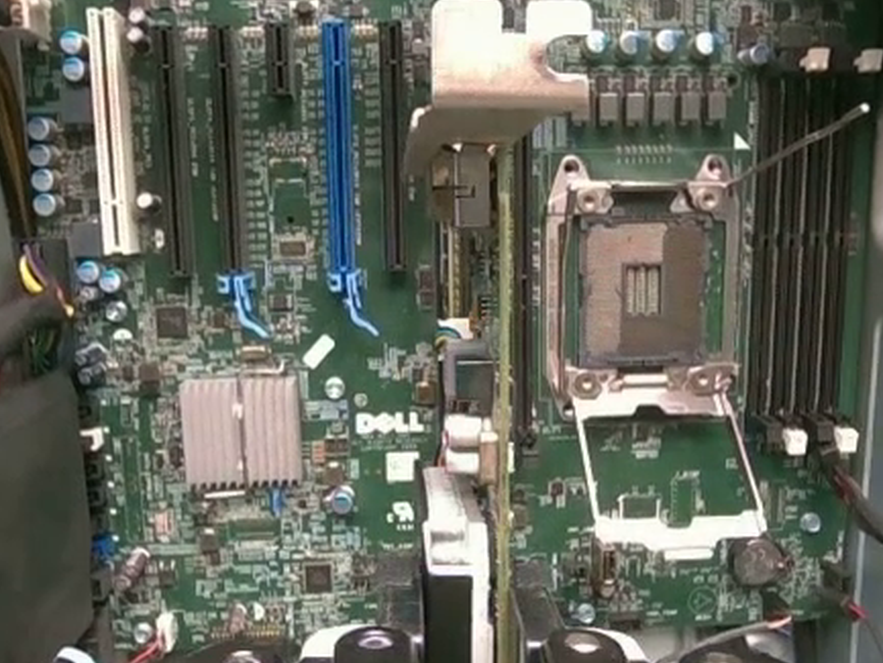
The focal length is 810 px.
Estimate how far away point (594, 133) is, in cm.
30.5
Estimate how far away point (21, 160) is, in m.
0.288
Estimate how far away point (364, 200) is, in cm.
30.4
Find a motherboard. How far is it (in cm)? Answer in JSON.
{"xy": [233, 78], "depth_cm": 29.1}
